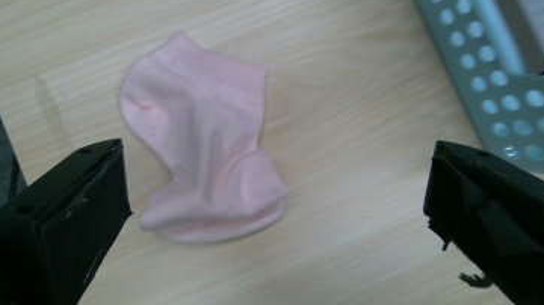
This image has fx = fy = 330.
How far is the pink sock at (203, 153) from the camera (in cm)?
21.5
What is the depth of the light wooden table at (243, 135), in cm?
21.7
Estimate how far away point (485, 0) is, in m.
0.17
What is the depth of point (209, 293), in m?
0.21
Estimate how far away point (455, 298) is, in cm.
21.2
